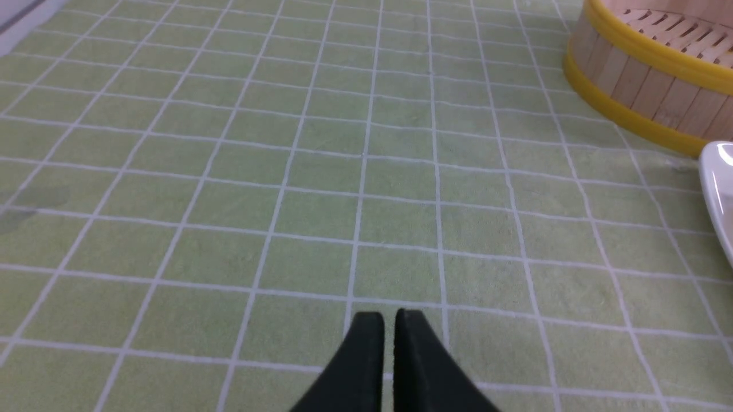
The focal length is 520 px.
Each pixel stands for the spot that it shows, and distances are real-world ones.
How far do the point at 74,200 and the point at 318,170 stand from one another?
0.465ft

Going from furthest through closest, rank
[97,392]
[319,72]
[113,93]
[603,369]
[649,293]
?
[319,72] → [113,93] → [649,293] → [603,369] → [97,392]

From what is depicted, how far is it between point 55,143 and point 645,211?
1.247 feet

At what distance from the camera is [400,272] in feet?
0.917

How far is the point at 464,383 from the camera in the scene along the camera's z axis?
3.32 inches

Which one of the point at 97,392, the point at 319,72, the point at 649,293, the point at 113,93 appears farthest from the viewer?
the point at 319,72

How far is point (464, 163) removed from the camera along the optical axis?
35.7 cm

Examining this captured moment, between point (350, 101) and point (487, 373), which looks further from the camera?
point (350, 101)

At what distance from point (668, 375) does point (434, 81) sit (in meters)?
0.282

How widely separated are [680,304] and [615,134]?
16.6 centimetres

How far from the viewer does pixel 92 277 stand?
257 mm

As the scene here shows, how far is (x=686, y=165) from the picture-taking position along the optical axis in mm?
383

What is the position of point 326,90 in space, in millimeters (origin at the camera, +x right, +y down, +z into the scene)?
(-35, -97, 410)

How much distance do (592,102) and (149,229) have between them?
354mm

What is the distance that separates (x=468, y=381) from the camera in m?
0.085

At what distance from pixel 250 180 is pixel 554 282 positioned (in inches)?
7.43

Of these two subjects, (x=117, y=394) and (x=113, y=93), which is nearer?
(x=117, y=394)

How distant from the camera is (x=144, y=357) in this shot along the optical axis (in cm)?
22.9

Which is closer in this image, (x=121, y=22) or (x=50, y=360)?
(x=50, y=360)

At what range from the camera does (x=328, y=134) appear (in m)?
0.367

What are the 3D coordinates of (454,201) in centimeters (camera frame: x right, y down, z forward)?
(5.3, -0.7, 32.6)

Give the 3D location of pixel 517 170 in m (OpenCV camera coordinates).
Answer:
(0.102, -0.029, 0.357)

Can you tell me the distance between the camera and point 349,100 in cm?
40.2
